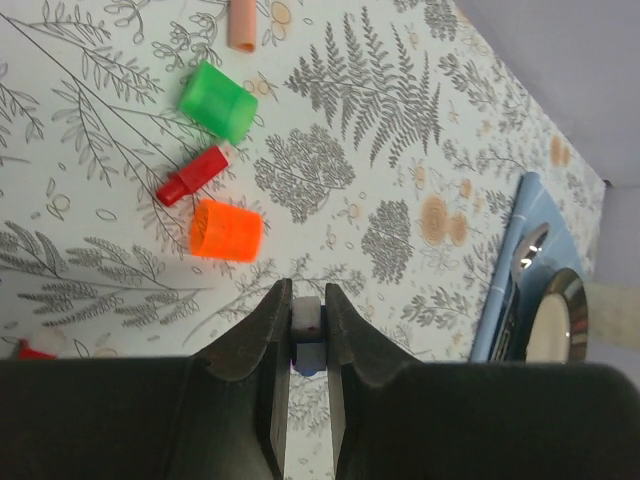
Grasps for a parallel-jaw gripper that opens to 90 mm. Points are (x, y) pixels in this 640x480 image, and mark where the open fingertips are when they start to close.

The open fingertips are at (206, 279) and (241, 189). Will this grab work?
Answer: Yes

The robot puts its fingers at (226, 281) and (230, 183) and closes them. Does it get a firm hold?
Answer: Yes

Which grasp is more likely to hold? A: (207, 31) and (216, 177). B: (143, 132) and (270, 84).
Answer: B

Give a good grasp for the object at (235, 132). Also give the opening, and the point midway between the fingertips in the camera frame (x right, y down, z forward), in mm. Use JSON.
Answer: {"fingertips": [[162, 68], [256, 138]], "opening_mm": 54, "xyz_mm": [-46, -65, 185]}

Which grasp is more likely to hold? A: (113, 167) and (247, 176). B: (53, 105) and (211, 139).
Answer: A

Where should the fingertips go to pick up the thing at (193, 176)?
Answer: [[117, 177], [244, 170]]

